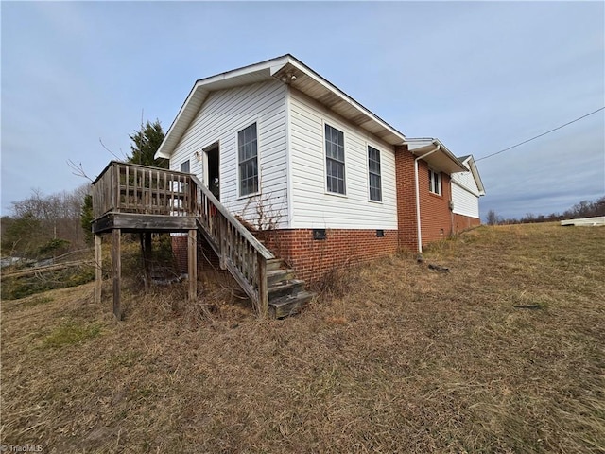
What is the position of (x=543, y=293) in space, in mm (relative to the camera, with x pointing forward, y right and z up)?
(4691, 4583, -1270)

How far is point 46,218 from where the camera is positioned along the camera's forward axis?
2012 centimetres

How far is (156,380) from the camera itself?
2.77 metres

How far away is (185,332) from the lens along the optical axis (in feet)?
13.0

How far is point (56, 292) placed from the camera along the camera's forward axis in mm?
8477

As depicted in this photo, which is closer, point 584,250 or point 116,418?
point 116,418

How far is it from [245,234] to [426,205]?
831cm

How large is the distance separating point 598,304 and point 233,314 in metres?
6.13

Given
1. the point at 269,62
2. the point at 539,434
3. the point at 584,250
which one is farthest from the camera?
the point at 584,250

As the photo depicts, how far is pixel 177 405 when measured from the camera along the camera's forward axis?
2346mm

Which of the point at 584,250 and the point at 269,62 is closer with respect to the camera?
the point at 269,62

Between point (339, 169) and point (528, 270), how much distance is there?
5.37 metres

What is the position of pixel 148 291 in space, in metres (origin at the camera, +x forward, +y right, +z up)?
(6.20, -3.87, -1.63)

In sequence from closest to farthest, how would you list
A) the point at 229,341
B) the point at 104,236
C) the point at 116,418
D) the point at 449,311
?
1. the point at 116,418
2. the point at 229,341
3. the point at 449,311
4. the point at 104,236

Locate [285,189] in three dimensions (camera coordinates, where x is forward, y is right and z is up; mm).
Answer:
(5500, -369, 834)

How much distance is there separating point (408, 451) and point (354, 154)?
690 cm

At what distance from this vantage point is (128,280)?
788cm

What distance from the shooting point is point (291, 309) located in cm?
435

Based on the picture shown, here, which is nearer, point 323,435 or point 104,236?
point 323,435

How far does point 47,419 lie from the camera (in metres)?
2.25

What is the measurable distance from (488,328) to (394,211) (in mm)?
6154

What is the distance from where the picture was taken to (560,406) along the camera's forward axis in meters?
2.04

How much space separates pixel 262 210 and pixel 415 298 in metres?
3.91
